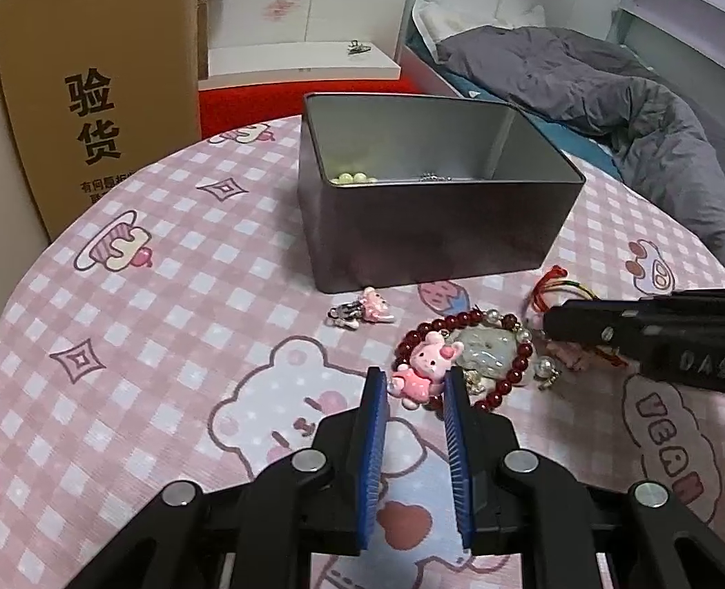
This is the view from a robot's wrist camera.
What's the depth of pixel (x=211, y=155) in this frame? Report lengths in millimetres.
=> ~288 millimetres
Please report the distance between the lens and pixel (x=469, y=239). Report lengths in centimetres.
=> ~21.3 centimetres
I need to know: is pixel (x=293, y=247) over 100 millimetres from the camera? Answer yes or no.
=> yes
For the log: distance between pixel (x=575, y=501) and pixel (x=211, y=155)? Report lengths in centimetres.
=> ~30.3 centimetres
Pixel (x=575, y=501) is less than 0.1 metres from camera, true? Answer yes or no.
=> yes
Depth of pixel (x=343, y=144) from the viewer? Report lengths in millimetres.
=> ~256 millimetres
